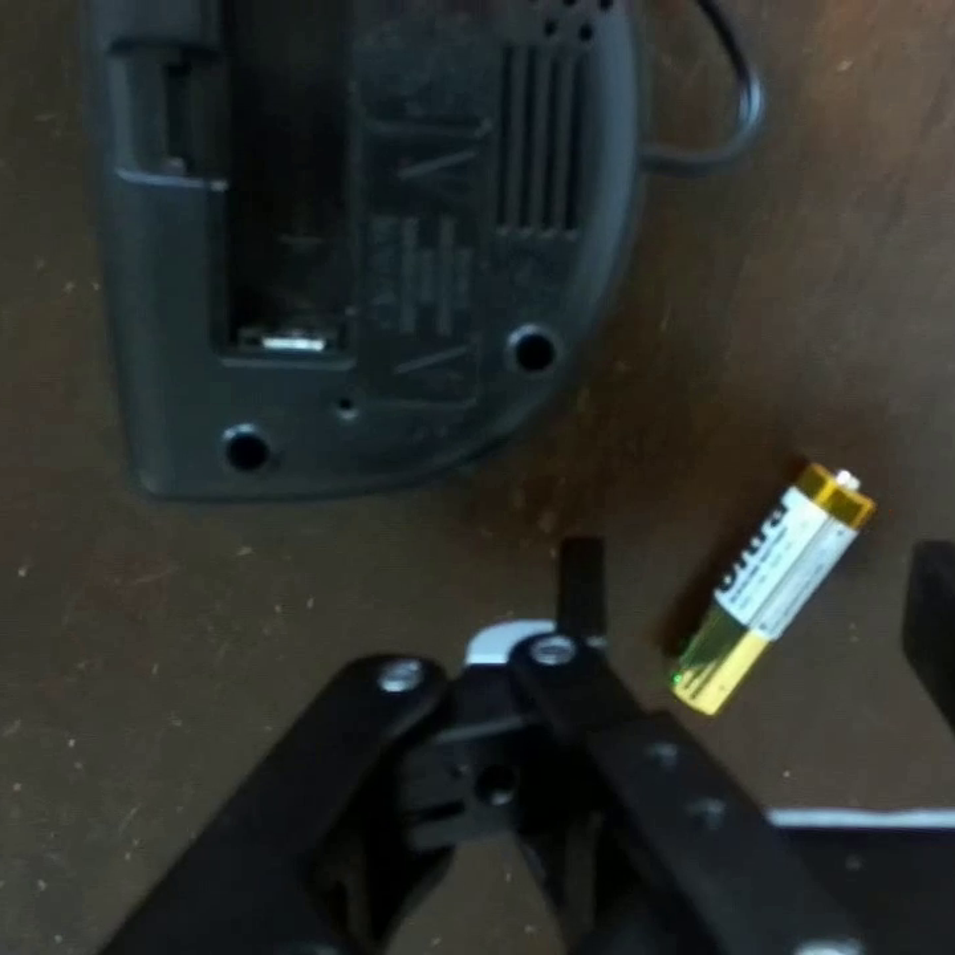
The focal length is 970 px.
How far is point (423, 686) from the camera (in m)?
0.115
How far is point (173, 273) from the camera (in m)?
0.120
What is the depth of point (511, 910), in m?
0.203
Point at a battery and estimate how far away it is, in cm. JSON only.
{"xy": [809, 532], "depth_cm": 17.1}
